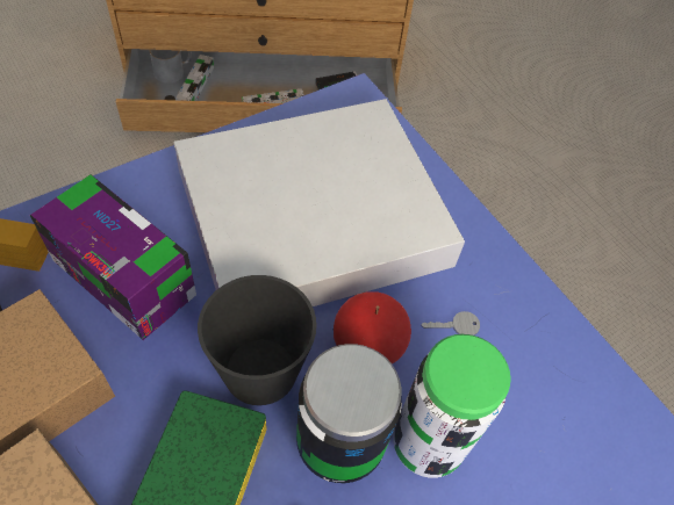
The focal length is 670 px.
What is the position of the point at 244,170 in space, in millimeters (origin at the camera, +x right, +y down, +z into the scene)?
(-88, -79, 648)

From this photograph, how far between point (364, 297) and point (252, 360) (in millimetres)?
112

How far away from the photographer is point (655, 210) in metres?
1.964

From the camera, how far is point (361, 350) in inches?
18.75

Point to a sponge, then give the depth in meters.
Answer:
(196, 476), 0.497 meters

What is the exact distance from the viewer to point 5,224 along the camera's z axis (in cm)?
60.2

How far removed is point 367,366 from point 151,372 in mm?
209

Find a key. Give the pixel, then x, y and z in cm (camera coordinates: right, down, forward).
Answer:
(458, 324), at (11.2, 6.7, 61.7)

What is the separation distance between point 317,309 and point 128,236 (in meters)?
0.178

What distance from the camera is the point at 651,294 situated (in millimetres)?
1796

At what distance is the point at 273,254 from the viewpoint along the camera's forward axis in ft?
1.955

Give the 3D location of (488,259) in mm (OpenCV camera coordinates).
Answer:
(151, 7, 664)

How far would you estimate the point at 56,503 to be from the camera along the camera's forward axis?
1.483 feet

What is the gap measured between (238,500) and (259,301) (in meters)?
0.155

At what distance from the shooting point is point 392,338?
0.547 meters

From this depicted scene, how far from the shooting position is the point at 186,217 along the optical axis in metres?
0.667
